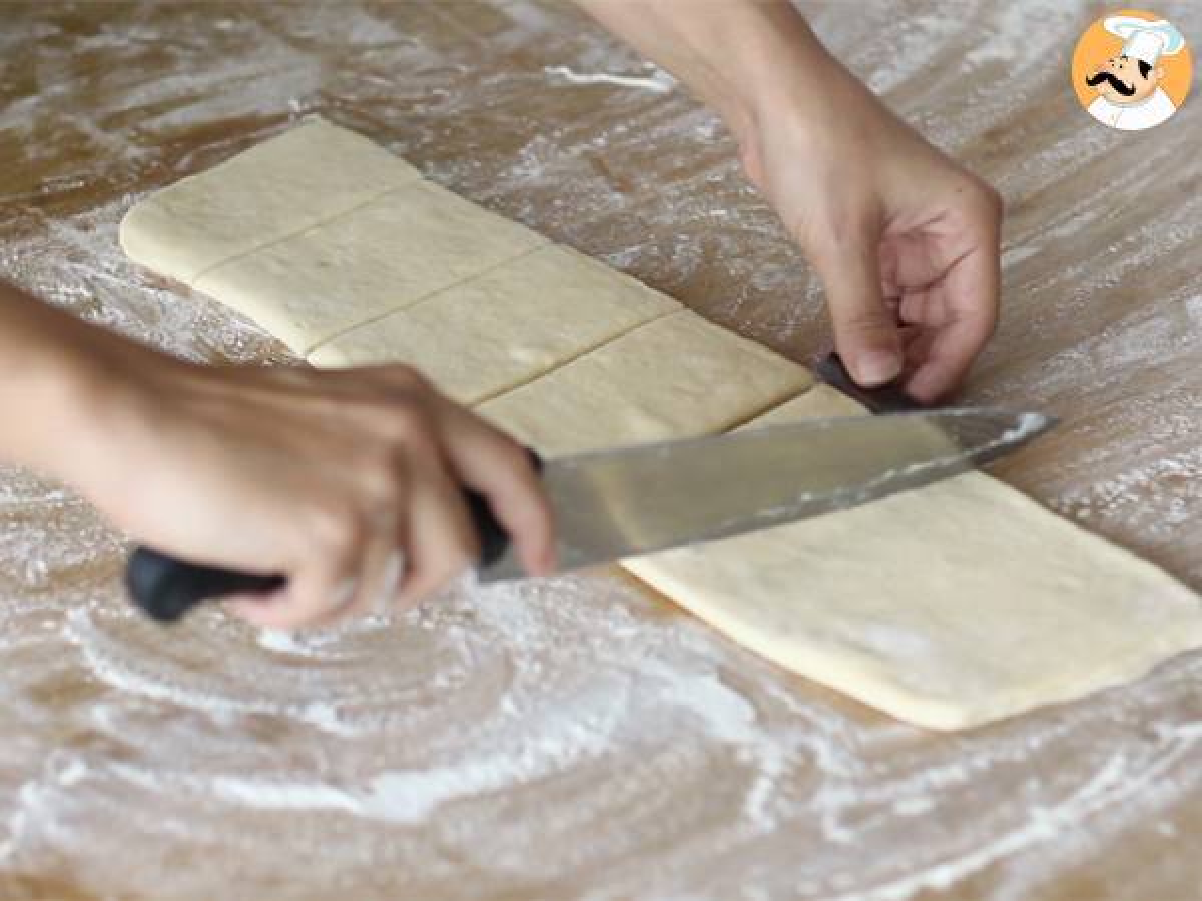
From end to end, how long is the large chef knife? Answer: I make the large chef knife about 311 mm.
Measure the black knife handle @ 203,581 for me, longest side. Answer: Approximately 124 mm.
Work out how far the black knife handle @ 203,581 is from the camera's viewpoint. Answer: The black knife handle @ 203,581 sits about 801 mm away.
